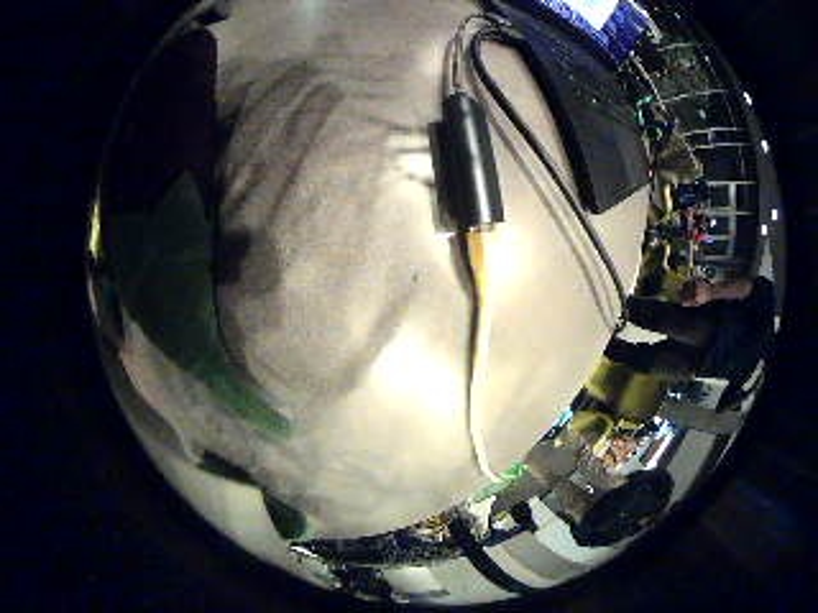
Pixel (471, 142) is two centimetres above the work surface.
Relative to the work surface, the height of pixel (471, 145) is two centimetres.
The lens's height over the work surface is eight centimetres.
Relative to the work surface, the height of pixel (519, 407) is zero centimetres.
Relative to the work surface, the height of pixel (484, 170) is two centimetres.
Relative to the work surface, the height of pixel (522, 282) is zero centimetres.
